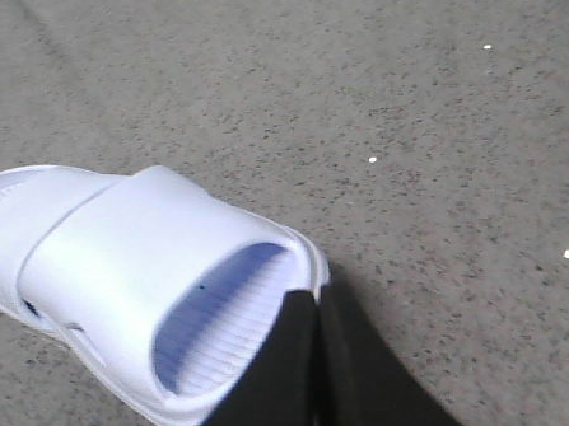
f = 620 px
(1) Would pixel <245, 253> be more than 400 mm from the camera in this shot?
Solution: no
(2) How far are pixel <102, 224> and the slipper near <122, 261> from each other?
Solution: 23 mm
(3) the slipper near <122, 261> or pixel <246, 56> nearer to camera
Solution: the slipper near <122, 261>
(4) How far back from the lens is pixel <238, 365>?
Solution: 237 mm
